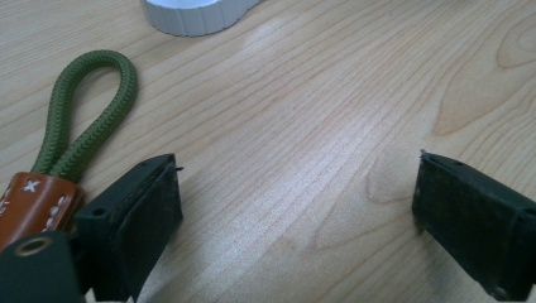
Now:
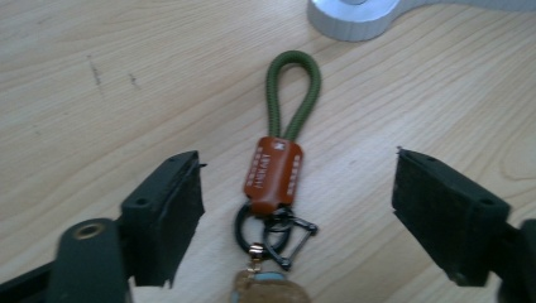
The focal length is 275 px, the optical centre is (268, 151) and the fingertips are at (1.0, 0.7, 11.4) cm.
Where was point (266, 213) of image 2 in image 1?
out of view
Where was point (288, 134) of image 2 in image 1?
[65, 165]
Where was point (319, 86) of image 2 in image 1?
[133, 95]
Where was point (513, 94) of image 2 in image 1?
[387, 88]
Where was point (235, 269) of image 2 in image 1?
out of view
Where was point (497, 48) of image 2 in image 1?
[371, 34]
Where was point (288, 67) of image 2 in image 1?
[103, 73]
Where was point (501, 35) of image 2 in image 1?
[376, 20]
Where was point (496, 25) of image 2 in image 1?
[370, 9]
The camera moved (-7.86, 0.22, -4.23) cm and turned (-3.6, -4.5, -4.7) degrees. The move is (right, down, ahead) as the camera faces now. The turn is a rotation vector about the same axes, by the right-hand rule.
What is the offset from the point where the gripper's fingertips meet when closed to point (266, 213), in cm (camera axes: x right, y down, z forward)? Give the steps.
Same point in image 1: out of view, so can't triangulate
Estimated depth ≈ 13.1 cm
Right of the camera = (x - centre x) * depth / focal length = (266 - 268) * 13.1 / 275 = -0.1 cm
Down from the camera = (y - centre y) * depth / focal length = (213 - 151) * 13.1 / 275 = 3.0 cm
From the fingertips = (right, down, depth) - fingertips = (-0.1, 3.0, 13.1) - (1.0, 0.7, 11.4) = (-1.1, 2.3, 1.7) cm
Between the fingers? no
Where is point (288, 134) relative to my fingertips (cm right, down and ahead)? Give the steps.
Same point in image 1: (65, 165)
Lens distortion: small
With the camera's turn undone = (65, 165) rotated by (3.6, 4.5, 4.7) degrees = (97, 132)
Disparity in x = 97 - 288 = -191 px
Pixels from centre = 97 - 268 = -171 px
Depth = (focal length * move right - pixels from centre * move ahead) / disparity = (275 * (-7.86) - (-171) * (-4.23)) / (-191) = (-2161.5 - 723.33) / (-191) = -2884.83 / (-191) = 15.1 cm
Right of the camera = (x - centre x) * depth / focal length = (288 - 268) * 15.1 / 275 = 1.1 cm
Down from the camera = (y - centre y) * depth / focal length = (134 - 151) * 15.1 / 275 = -0.9 cm
From the fingertips = (right, down, depth) - fingertips = (1.1, -0.9, 15.1) - (1.0, 0.7, 11.4) = (0.1, -1.6, 3.7) cm
Between the fingers? no
